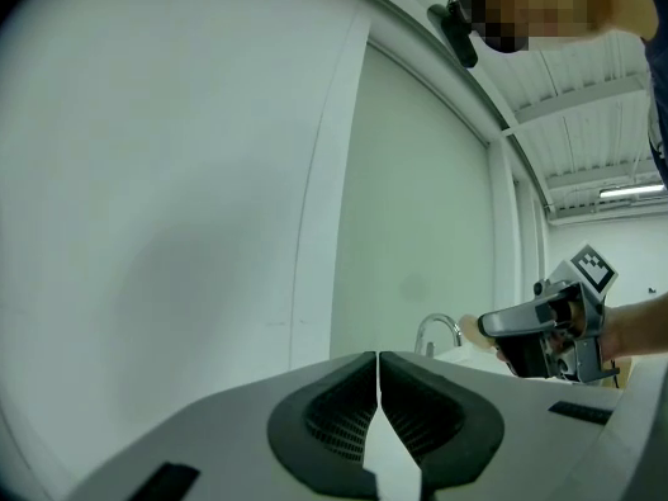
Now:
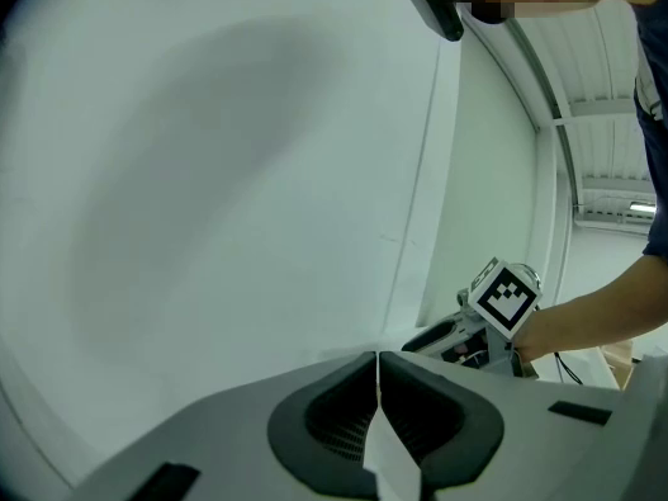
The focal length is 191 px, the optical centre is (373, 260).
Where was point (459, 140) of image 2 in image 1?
[380, 187]
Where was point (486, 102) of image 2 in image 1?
[415, 136]
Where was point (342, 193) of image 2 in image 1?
[224, 296]
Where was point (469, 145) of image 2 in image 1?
[394, 188]
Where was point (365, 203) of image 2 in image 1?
[246, 299]
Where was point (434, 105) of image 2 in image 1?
[314, 180]
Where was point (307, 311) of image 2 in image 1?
[217, 388]
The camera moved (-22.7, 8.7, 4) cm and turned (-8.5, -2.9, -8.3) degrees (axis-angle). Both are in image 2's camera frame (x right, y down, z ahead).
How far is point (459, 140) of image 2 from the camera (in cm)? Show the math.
Match in image 1: (380, 187)
Lens distortion: too large to triangulate
Depth ≈ 65.3 cm
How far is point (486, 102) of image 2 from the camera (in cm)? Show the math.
Match in image 1: (415, 136)
Lens distortion: too large to triangulate
Depth ≈ 76.1 cm
